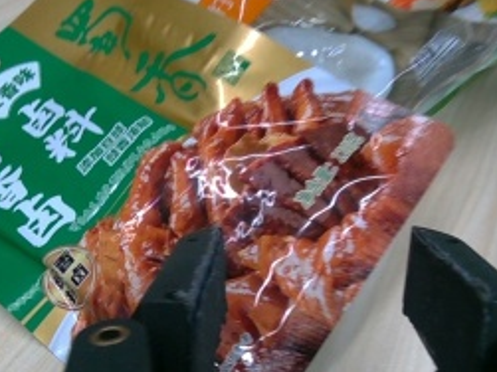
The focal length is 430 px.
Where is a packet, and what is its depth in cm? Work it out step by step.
Pixel: (131, 125)
Endpoints: (30, 329), (237, 24)
Size in the image = √((237 - 30)² + (329 - 24)²) = 369 px
Real size ≈ 15.7 cm
Distance = focal length · real size / size in the image = 430 · 15.7 / 369 = 18.3 cm
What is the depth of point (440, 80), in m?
0.211
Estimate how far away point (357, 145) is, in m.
0.177
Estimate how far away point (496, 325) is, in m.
0.071
